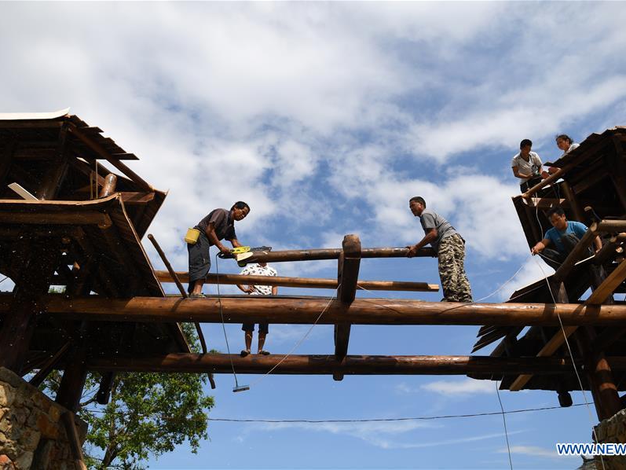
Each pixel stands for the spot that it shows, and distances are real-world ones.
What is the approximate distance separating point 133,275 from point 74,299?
0.84m

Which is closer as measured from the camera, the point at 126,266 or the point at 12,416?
the point at 12,416

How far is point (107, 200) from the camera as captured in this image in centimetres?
577

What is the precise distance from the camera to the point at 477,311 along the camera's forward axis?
22.4 feet

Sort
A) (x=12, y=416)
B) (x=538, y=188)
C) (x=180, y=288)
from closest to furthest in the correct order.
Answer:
(x=12, y=416)
(x=180, y=288)
(x=538, y=188)

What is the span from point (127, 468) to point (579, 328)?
1456 cm

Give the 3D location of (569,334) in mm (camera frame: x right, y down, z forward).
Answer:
(4103, 1588, 7560)

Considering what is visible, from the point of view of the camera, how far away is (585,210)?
8.73 metres

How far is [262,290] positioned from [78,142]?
13.6 feet

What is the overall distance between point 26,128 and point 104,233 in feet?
6.45

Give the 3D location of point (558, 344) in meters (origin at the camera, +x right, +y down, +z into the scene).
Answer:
(4.11, 1.84, 7.94)

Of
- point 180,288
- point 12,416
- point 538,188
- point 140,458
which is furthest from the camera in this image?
point 140,458

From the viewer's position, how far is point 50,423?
6648 mm

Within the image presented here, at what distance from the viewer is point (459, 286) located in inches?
288

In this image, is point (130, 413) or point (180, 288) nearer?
point (180, 288)

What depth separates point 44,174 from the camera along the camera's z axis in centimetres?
741

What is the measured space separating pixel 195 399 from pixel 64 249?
11472 mm

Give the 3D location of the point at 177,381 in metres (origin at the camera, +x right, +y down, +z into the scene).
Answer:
(-4.76, 5.15, 17.02)

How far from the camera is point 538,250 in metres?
7.57

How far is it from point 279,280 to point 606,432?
18.0ft

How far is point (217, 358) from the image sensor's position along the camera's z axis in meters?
7.86

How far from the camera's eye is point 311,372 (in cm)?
803

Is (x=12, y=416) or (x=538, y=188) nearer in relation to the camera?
(x=12, y=416)
